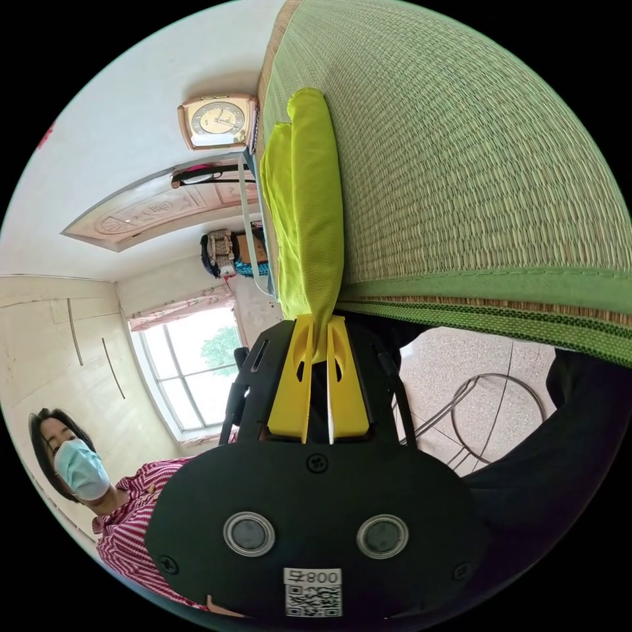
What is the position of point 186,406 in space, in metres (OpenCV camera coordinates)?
(-2.519, 1.635, 2.770)

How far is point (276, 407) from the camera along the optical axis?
6.6 centimetres

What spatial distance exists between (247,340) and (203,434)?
7.353 ft

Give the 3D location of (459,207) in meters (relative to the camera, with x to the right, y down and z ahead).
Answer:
(0.067, -0.054, 0.063)

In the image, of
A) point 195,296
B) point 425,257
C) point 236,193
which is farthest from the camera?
point 195,296

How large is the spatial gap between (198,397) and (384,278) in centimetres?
379.6

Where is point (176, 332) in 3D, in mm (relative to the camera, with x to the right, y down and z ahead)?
(-2308, 188, 2465)

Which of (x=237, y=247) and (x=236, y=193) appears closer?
(x=236, y=193)

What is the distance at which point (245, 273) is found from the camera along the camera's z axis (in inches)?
93.14

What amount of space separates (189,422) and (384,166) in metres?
4.379

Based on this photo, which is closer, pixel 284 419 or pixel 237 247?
pixel 284 419

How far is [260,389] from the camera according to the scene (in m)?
0.071

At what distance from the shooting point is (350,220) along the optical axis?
6.01 inches

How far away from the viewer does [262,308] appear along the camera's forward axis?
2.727 metres

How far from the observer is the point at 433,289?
9.1 cm

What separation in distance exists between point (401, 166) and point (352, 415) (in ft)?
0.456

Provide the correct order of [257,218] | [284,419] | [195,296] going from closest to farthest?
1. [284,419]
2. [257,218]
3. [195,296]

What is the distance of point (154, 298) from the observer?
7.069ft

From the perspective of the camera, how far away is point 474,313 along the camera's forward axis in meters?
0.071

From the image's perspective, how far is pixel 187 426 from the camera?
111.59 inches

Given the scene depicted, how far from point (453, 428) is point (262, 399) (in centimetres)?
88.4

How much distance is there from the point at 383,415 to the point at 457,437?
2.876 feet

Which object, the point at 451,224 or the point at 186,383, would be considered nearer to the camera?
the point at 451,224
